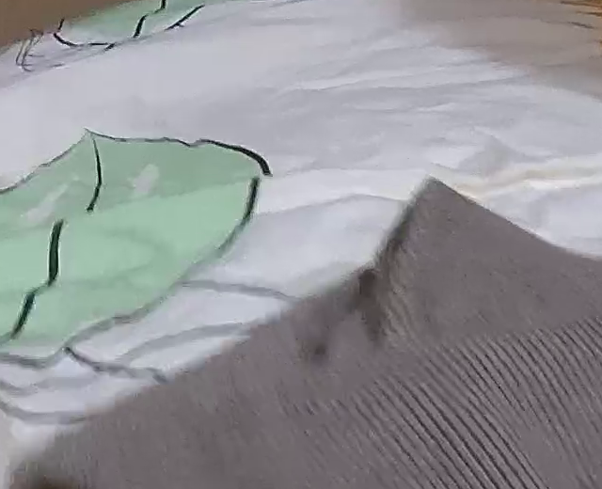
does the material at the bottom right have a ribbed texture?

yes, it does

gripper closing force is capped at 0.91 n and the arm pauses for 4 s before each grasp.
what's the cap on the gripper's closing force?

0.91 n

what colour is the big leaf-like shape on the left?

light green

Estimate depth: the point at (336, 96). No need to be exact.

480 mm

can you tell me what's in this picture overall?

it's a close-up of a pale, wrinkled material printed with green leaf-like shapes and dark lines. a grey-brown ribbed piece covers the lower right, with a pointed fold sticking up. there's a bit of brown in the top corners.

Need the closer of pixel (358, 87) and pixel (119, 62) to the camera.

pixel (358, 87)

